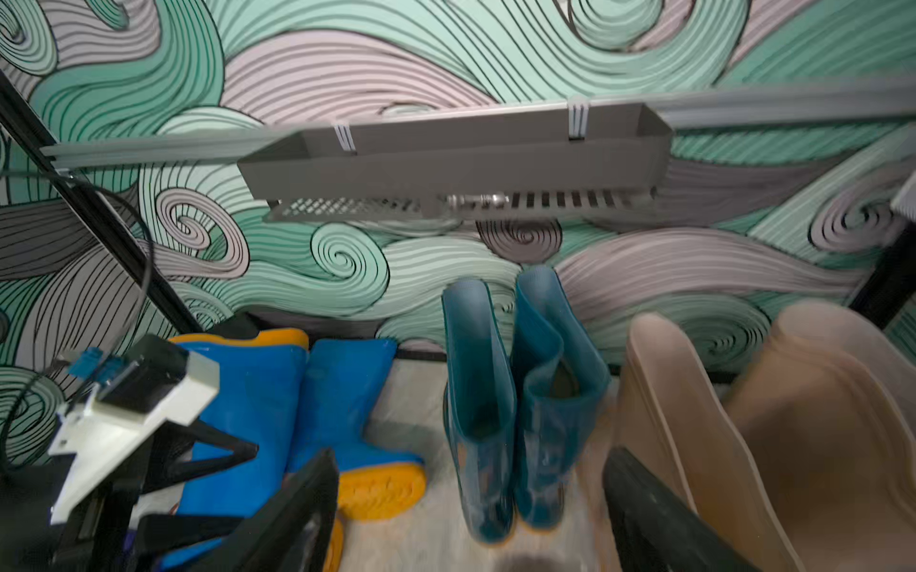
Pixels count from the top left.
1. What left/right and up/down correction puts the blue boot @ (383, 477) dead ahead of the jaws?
left 100 mm and down 273 mm
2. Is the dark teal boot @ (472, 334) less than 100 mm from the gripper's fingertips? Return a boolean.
false
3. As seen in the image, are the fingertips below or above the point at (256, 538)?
above
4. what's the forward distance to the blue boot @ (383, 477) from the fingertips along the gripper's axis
~180 mm
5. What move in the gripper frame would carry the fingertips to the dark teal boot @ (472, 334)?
right 4 mm, down 73 mm and forward 166 mm
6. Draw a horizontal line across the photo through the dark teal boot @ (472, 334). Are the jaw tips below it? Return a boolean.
true
